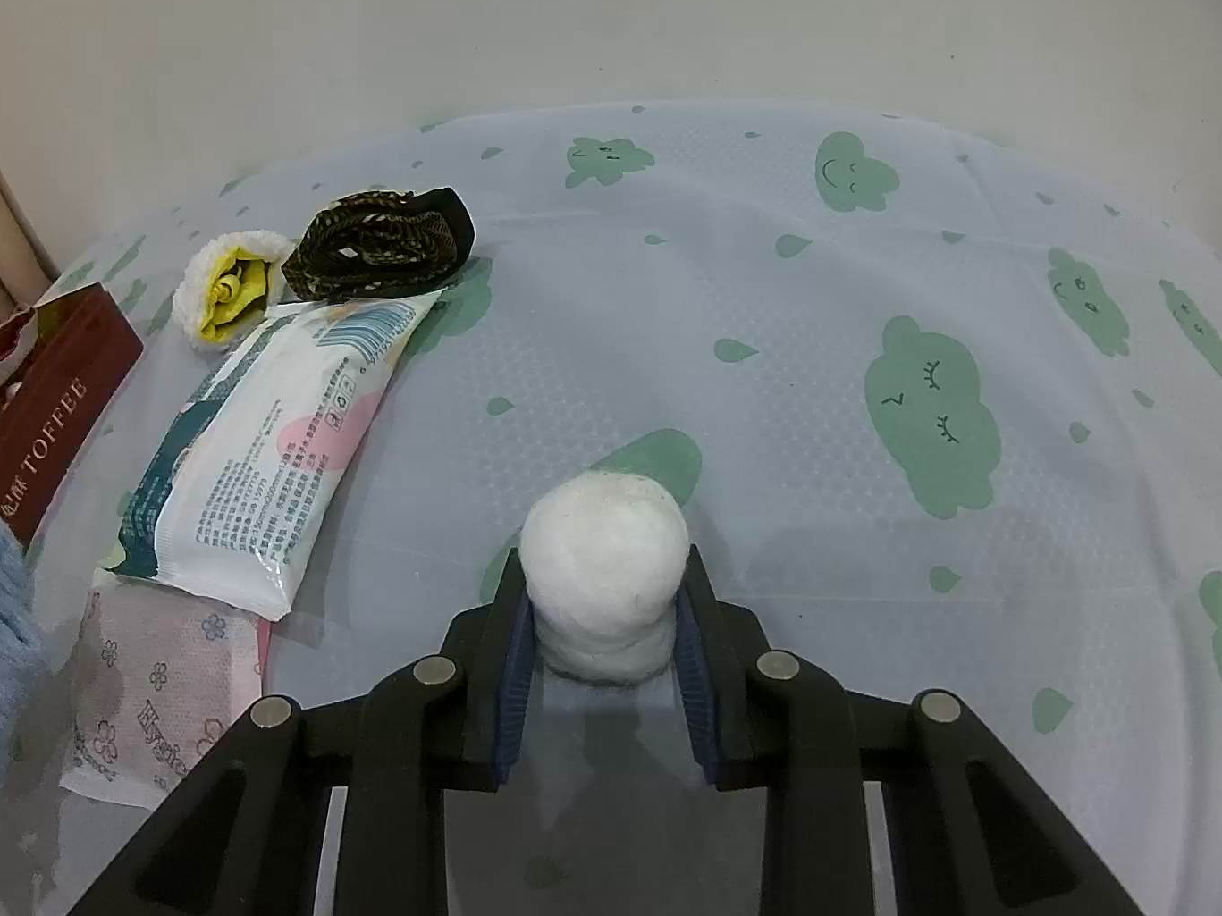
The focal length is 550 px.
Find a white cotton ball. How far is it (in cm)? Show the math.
Location: (603, 549)
Endpoints: (523, 565), (677, 587)
Size in the image = √((677 - 523)² + (587 - 565)²) = 156 px
Physical size ≈ 2.9 cm
Depth = focal length · physical size / size in the image = 550 · 2.9 / 156 = 10.2 cm
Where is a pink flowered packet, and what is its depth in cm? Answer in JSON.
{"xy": [166, 666], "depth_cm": 10.6}
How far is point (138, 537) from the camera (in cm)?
12.2
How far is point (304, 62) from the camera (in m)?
0.300
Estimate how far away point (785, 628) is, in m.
0.113
